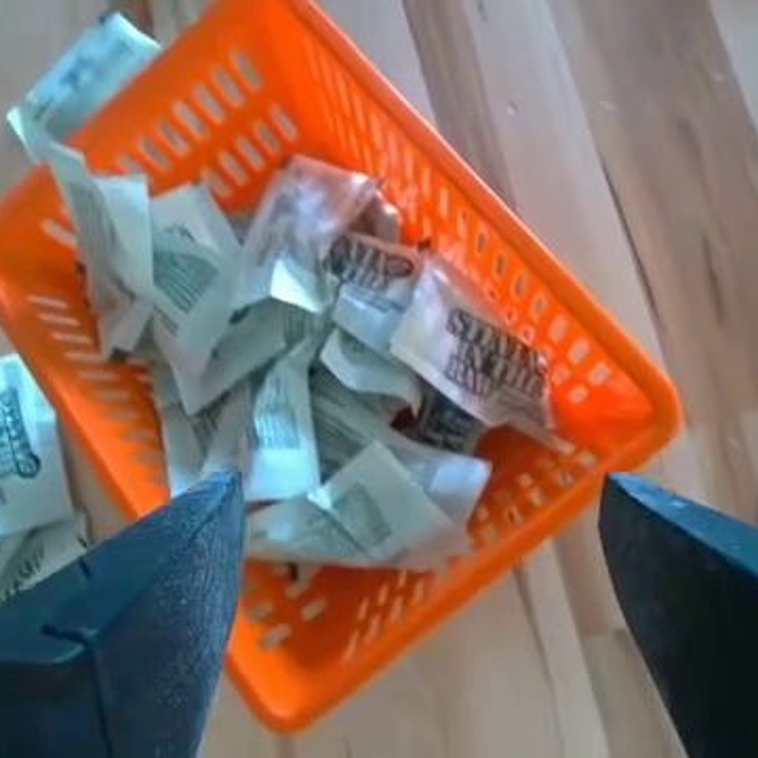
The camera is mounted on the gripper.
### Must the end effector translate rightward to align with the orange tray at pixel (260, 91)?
no

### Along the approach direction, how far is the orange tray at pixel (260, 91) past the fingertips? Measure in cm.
~11.4 cm

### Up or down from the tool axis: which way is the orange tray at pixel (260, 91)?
up

